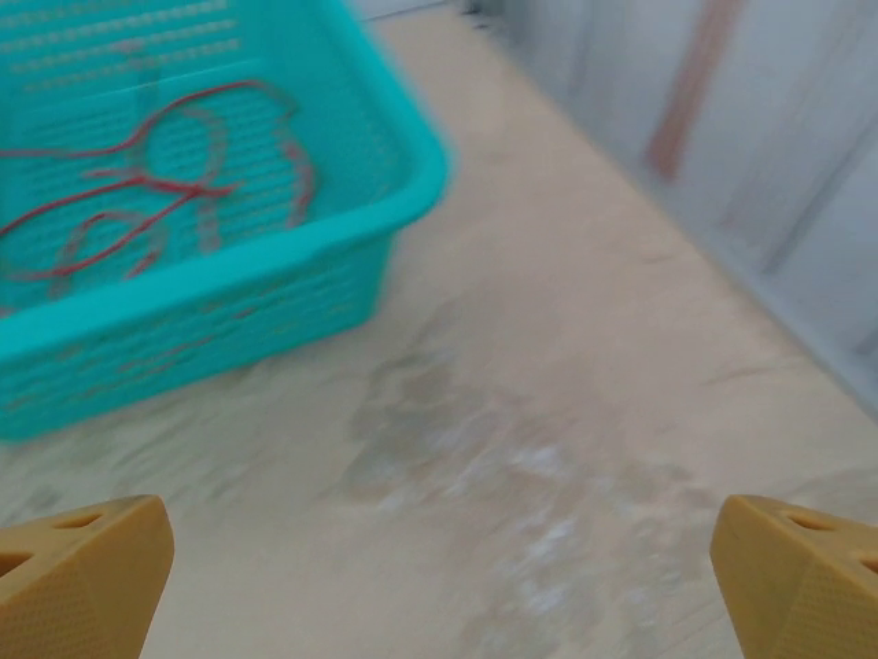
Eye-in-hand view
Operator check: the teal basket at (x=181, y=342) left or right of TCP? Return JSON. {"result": "left"}
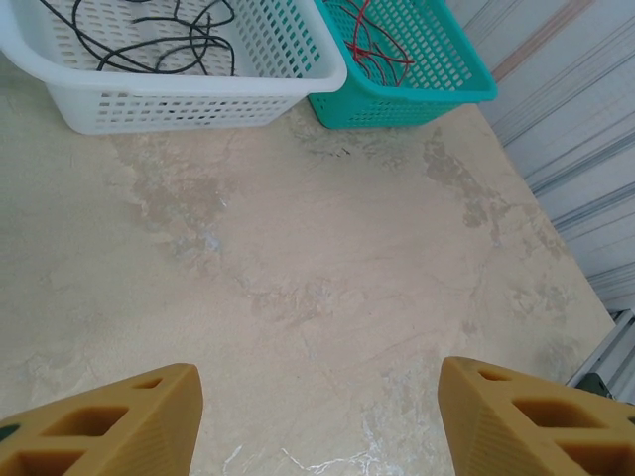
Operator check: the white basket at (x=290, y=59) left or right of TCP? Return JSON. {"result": "left"}
